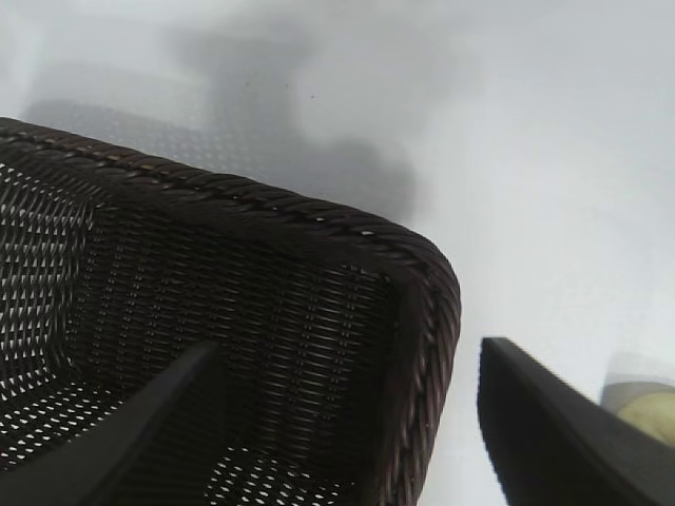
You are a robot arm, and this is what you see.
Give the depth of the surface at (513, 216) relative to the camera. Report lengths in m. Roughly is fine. 0.30 meters, roughly.
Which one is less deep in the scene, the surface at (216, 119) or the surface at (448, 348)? the surface at (448, 348)
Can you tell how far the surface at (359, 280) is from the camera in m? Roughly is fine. The camera is 0.31 meters from the surface at (359, 280).
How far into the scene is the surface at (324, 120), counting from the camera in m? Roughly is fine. 0.33 meters, roughly.
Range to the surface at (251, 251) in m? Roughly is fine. The camera is 0.33 meters from the surface at (251, 251).
